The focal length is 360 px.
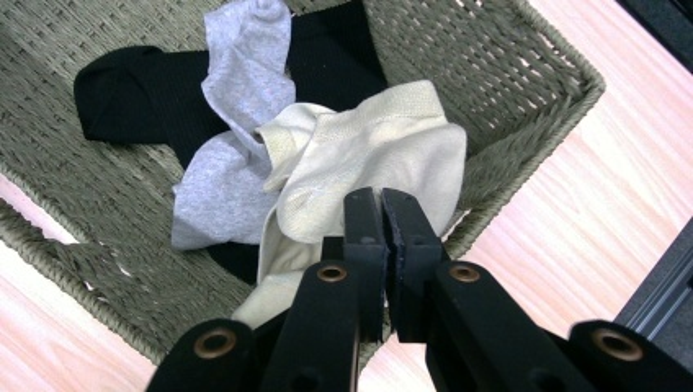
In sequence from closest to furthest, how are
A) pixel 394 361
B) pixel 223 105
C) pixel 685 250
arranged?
pixel 223 105, pixel 394 361, pixel 685 250

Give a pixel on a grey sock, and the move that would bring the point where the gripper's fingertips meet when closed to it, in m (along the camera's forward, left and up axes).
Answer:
[237, 106], offset (0.135, 0.084, 0.068)

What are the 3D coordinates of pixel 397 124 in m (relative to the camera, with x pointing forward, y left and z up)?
(0.164, -0.024, 0.033)

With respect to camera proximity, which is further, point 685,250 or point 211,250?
point 685,250

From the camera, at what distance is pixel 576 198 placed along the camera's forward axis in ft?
1.026

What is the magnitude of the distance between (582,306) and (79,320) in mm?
415

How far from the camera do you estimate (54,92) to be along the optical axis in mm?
270

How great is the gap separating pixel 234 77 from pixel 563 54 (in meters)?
0.202

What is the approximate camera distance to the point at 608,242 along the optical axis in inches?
12.38

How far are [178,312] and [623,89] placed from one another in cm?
40.6

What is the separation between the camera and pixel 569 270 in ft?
1.016

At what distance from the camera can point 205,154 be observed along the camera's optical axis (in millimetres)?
250

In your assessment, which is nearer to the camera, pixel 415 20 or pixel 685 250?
pixel 415 20

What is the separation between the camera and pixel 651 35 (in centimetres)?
32.5

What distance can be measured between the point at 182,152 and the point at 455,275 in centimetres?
24.5

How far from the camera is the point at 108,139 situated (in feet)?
0.832

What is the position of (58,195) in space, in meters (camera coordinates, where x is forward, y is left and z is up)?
(0.221, 0.181, 0.000)

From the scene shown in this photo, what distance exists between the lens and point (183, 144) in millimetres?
263

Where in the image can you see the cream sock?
(366, 159)

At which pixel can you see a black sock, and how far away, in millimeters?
(121, 98), 259 millimeters
